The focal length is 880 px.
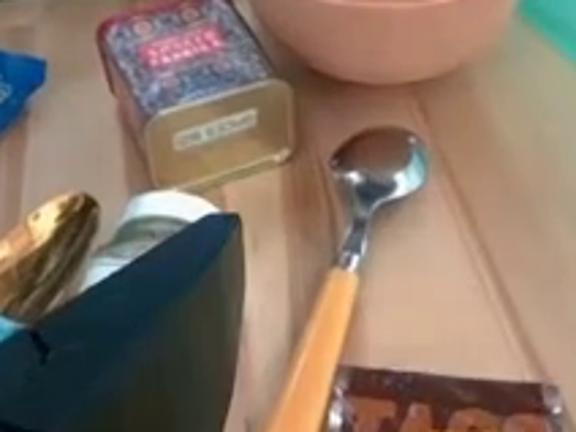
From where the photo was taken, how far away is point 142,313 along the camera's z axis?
81 mm

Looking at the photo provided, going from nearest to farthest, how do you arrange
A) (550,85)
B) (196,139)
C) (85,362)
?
(85,362) → (196,139) → (550,85)

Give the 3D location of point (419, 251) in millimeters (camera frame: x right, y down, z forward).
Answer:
(54, 14, 362)

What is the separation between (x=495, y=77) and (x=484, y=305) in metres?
0.14

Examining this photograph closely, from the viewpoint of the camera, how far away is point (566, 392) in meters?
0.31

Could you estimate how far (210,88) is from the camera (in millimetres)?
373

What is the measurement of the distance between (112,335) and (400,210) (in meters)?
0.31

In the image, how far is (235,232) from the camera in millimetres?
103

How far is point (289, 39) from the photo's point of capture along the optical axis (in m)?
0.41

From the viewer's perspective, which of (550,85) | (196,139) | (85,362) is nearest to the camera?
(85,362)

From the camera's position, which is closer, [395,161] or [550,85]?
[395,161]

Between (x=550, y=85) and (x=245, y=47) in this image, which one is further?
(x=550, y=85)

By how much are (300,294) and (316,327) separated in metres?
0.02

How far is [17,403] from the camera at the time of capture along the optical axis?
6.7 cm

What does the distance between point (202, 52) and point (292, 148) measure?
5.8 centimetres

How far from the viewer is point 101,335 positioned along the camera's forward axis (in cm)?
7.7

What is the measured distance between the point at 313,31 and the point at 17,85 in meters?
0.15

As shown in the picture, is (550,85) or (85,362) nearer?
(85,362)

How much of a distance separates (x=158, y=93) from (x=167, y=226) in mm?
72

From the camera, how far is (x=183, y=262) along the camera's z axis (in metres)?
0.09

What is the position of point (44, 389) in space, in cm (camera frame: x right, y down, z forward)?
(-1.7, 1.2, 6.9)

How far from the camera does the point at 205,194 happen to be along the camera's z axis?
394 millimetres

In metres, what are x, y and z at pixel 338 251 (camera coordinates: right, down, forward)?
(0.021, 0.013, 0.359)
